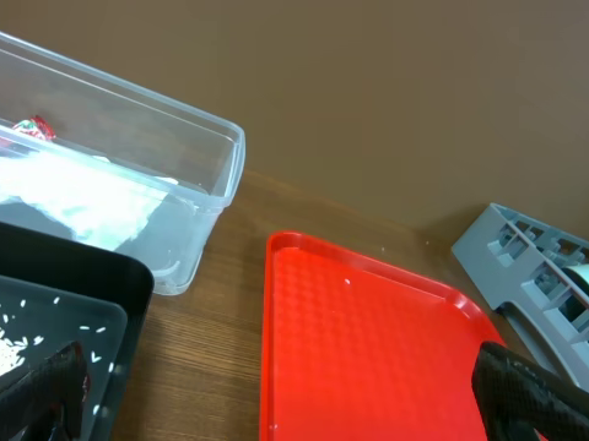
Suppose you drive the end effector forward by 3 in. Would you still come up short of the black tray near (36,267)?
Yes
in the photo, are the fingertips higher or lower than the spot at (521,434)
Higher
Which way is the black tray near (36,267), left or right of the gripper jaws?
Left
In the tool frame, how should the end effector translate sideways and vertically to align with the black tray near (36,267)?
Left: 7.0 in and down: 3.3 in
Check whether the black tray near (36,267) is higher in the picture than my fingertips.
Yes
